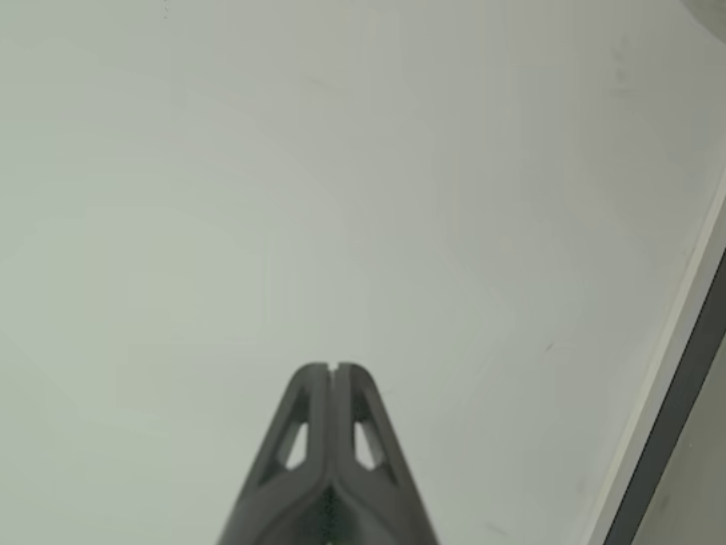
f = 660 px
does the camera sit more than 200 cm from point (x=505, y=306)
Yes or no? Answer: no
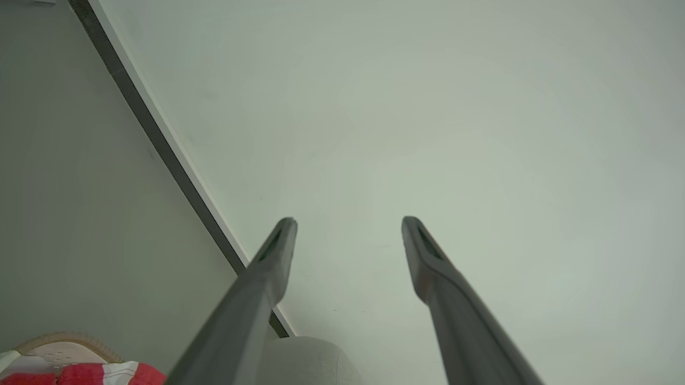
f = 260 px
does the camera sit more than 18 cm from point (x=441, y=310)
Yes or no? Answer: no
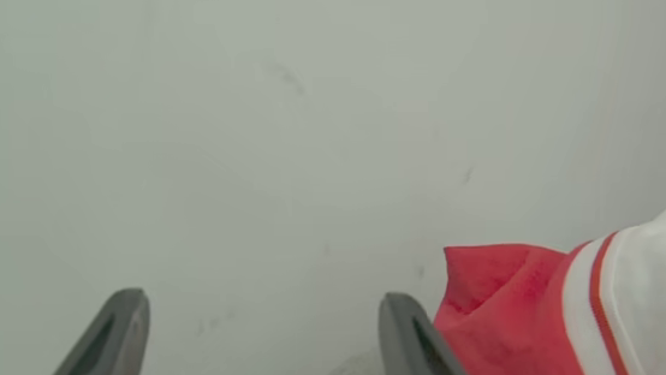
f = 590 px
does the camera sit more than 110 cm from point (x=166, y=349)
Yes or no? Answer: no
